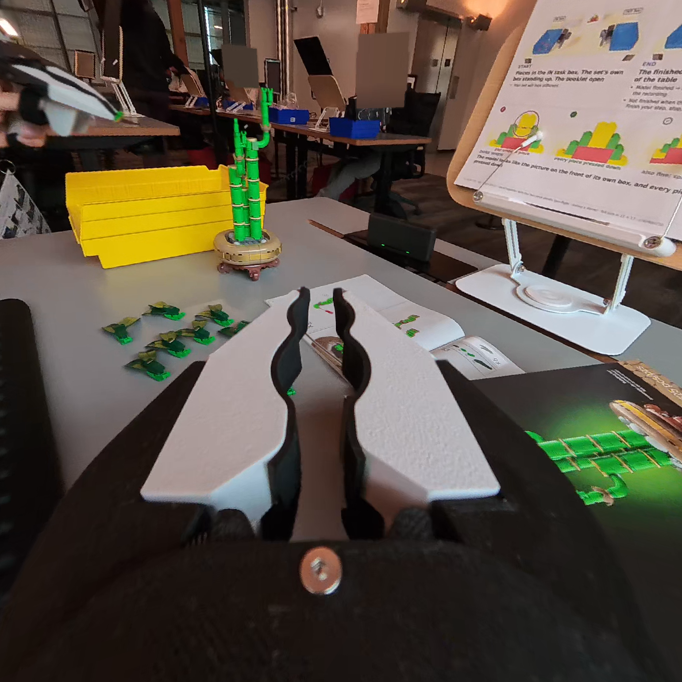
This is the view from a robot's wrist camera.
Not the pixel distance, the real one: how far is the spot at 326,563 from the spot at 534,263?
2972mm
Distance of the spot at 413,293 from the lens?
529mm
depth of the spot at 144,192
656mm
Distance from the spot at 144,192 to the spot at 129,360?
458mm
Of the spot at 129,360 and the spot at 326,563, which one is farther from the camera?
the spot at 129,360
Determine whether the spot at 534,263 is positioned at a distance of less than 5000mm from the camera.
yep
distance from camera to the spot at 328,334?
423mm
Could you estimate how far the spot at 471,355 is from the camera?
398mm
